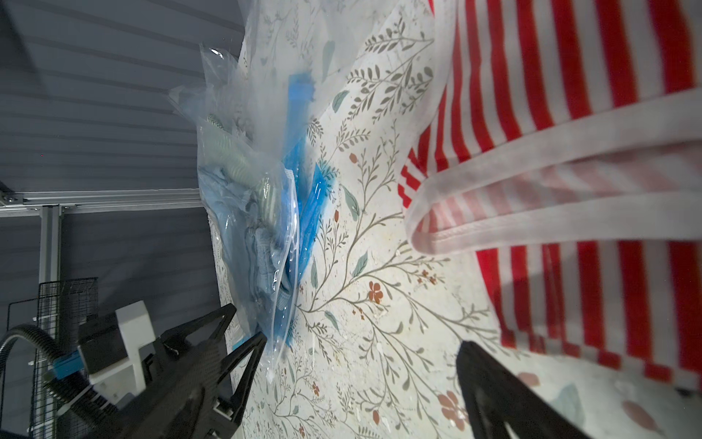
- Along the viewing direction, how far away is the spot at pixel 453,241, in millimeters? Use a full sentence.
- The spot at pixel 453,241 is at a depth of 121 millimeters.
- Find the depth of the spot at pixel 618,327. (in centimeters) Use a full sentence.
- The distance from the camera to the spot at pixel 618,327 is 8 centimeters.
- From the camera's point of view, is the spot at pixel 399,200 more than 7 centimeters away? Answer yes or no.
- yes
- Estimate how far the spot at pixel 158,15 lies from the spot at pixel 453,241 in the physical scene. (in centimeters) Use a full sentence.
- A straight line from the spot at pixel 453,241 to the spot at pixel 158,15 would be 50 centimeters long.
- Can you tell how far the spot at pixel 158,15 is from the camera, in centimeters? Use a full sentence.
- The spot at pixel 158,15 appears at a camera distance of 36 centimeters.
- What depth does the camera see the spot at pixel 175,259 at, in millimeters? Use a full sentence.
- From where the picture was taken, the spot at pixel 175,259 is about 776 millimeters away.
